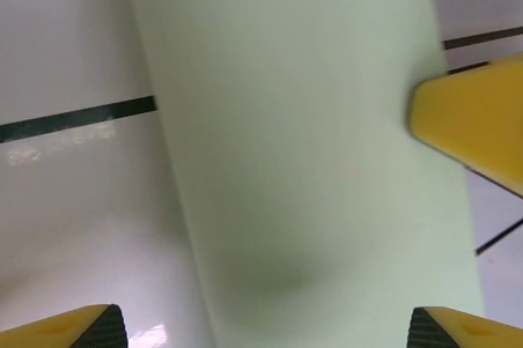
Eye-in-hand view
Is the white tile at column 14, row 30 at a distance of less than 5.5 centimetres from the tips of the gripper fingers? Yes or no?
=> no
